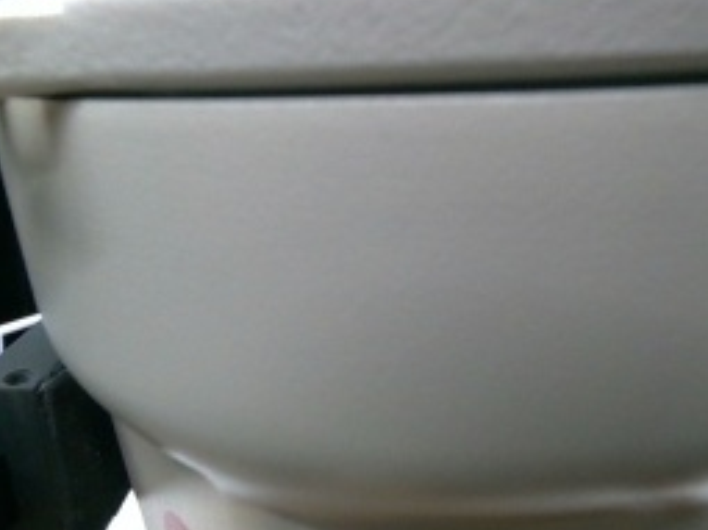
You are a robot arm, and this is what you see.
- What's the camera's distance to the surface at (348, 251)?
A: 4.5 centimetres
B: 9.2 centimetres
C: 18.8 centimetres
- A
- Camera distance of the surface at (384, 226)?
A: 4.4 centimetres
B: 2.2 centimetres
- A
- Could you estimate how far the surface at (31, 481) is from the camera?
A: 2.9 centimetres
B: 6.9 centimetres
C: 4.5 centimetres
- B
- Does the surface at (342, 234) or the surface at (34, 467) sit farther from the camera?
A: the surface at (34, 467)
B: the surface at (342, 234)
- A
